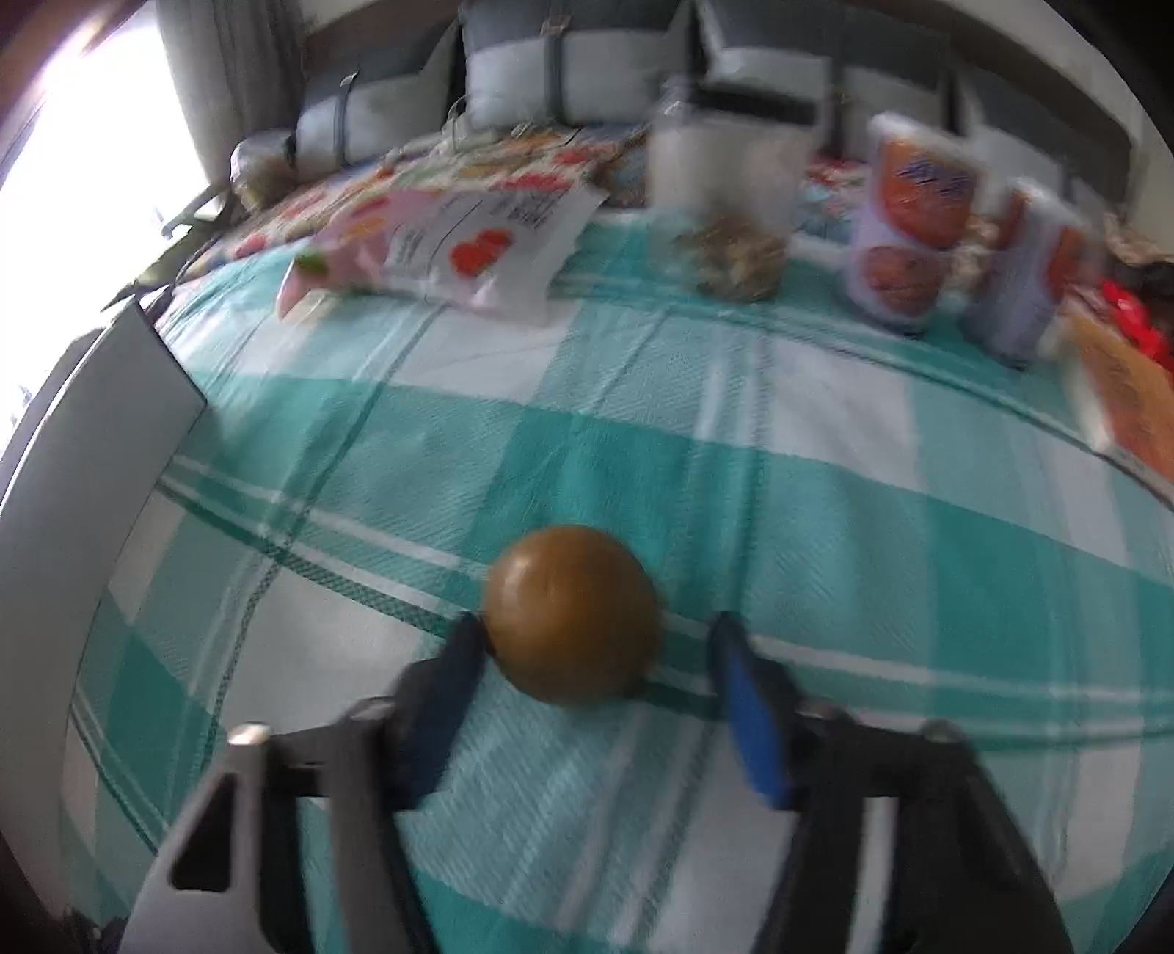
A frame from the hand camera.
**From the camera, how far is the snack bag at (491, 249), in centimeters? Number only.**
21.0

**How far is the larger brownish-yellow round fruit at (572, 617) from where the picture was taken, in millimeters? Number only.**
93

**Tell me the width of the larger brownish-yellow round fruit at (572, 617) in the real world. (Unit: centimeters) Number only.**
4.0

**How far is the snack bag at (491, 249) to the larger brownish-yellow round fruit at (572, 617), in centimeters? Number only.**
20.4

